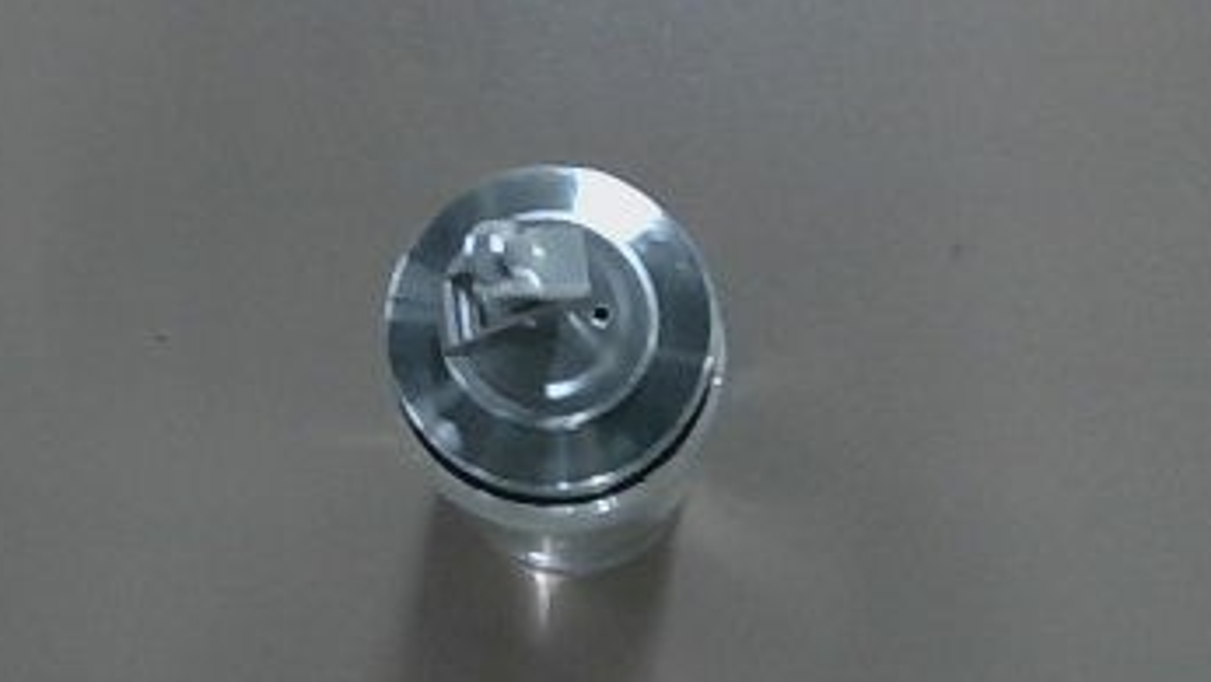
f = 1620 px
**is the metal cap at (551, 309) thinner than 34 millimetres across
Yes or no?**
no

